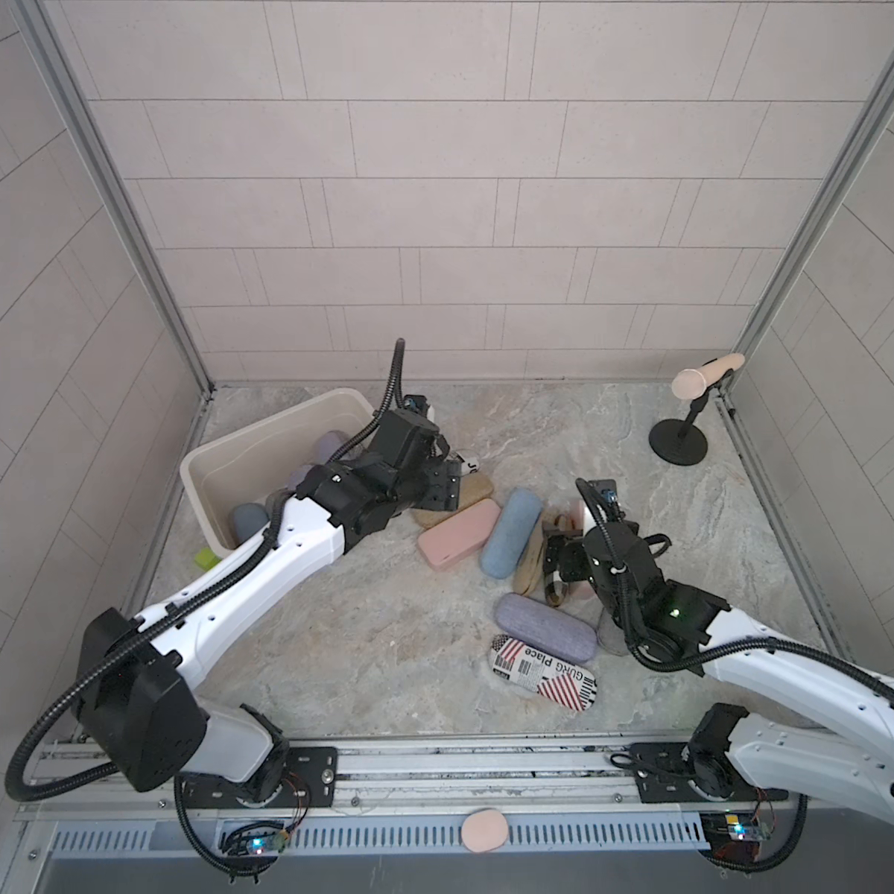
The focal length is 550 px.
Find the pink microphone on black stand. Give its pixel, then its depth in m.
(683, 443), 1.102 m
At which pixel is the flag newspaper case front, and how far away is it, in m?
(567, 685), 0.792 m
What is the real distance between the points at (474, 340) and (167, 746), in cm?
92.0
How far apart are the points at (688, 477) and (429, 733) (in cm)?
66.7
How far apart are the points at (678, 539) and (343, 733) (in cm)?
64.1
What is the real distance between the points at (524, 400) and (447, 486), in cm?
54.9
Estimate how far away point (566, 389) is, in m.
1.226
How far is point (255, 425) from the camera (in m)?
0.910
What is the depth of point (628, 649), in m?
0.594
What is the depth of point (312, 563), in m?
0.511
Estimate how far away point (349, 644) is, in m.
0.861
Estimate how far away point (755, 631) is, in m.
0.543
